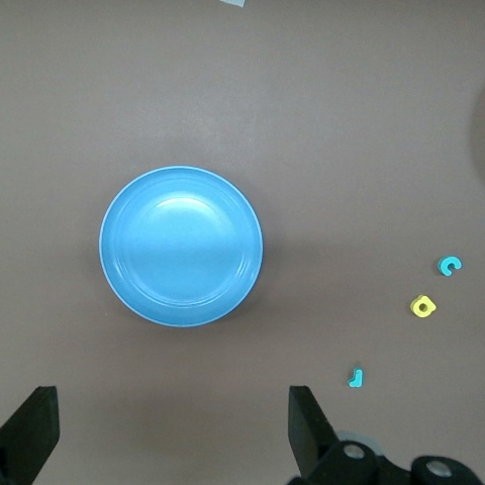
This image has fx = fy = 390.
What is the separation between the fingertips and the blue plate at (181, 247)?
(A) 21.1 in
(B) 13.1 in
(C) 8.2 in

B

